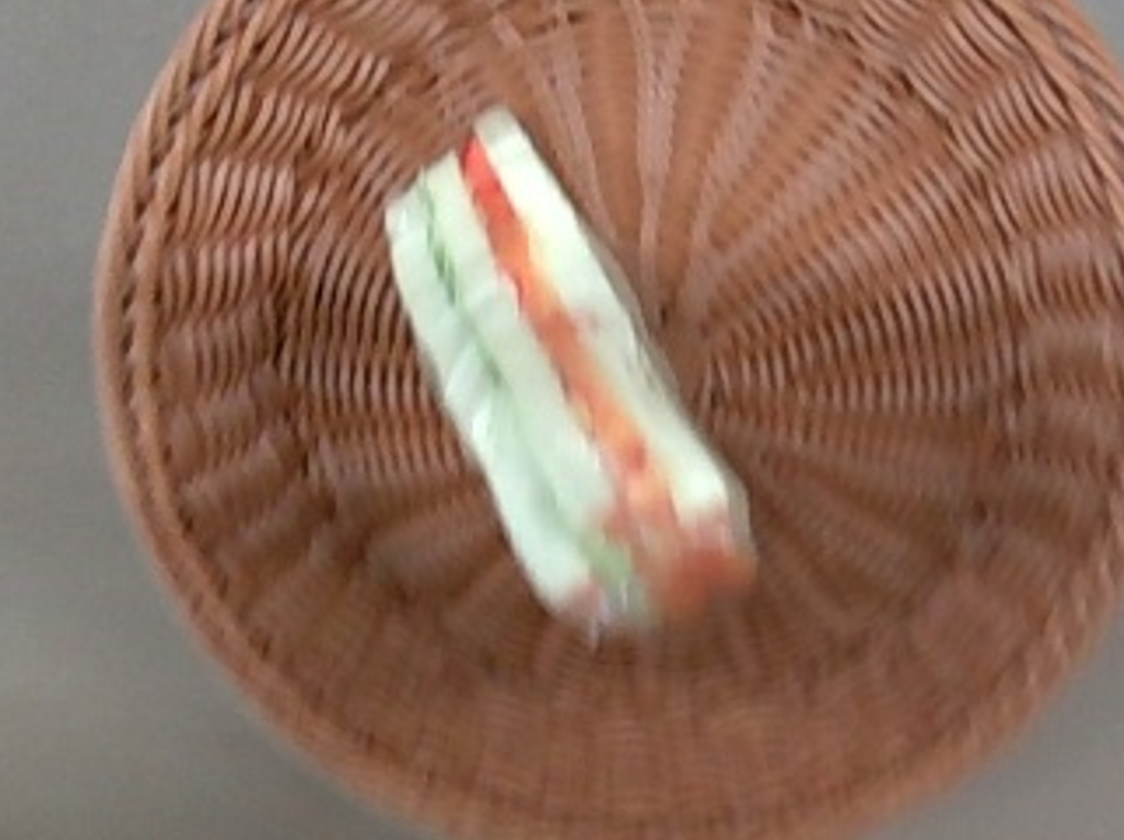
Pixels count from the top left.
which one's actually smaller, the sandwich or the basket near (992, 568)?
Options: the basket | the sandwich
the sandwich
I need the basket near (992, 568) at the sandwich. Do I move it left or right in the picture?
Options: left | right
left
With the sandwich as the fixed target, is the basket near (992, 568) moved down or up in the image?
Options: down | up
up
